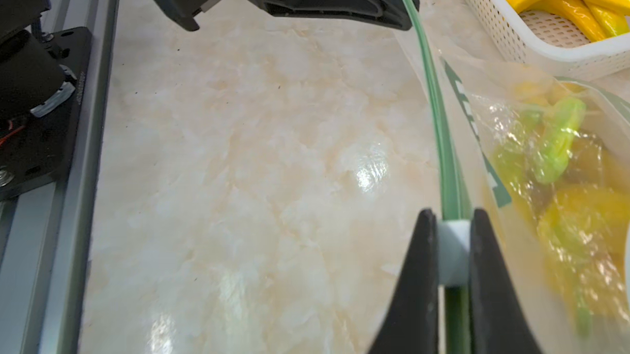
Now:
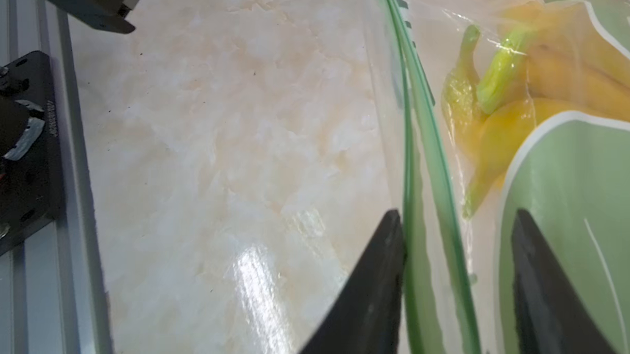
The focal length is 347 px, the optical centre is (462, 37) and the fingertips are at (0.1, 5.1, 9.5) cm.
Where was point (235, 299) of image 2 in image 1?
[217, 292]
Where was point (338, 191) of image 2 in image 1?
[337, 207]
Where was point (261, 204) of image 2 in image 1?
[262, 204]
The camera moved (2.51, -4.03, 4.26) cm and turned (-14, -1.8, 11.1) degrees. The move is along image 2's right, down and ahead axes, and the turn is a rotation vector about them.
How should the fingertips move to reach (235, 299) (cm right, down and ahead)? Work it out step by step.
In image 1: (217, 292)
Lens distortion: small
With the camera's turn undone = (217, 292) rotated by (14, 1.8, -11.1) degrees = (303, 209)
Parallax in y = 209 - 299 = -90 px
Pixels from centre = 209 - 37 = 172 px
Depth = (focal length * move down - pixels from centre * move ahead) / parallax = (347 * (-4.03) - 172 * 4.26) / (-90) = (-1398.41 - 732.72) / (-90) = -2131.13 / (-90) = 23.7 cm
Right of the camera ≈ -15.5 cm
Down from the camera ≈ 16.8 cm
Offset = (right, down, depth) - fingertips = (-15.5, 16.8, 23.7) - (0.1, 5.1, 9.5) = (-15.6, 11.7, 14.2) cm
If I closed now, would that point be between the fingertips? no
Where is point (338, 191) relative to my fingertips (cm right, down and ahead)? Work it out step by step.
In image 1: (337, 207)
Lens distortion: small
With the camera's turn undone = (337, 207) rotated by (14, 1.8, -11.1) degrees = (383, 128)
Parallax in y = 128 - 191 = -63 px
Pixels from centre = 128 - 37 = 91 px
Depth = (focal length * move down - pixels from centre * move ahead) / parallax = (347 * (-4.03) - 91 * 4.26) / (-63) = (-1398.41 - 387.66) / (-63) = -1786.07 / (-63) = 28.4 cm
Right of the camera ≈ -10.1 cm
Down from the camera ≈ 11.8 cm
Offset = (right, down, depth) - fingertips = (-10.1, 11.8, 28.4) - (0.1, 5.1, 9.5) = (-10.2, 6.7, 18.9) cm
If I closed now, would that point be between the fingertips? no
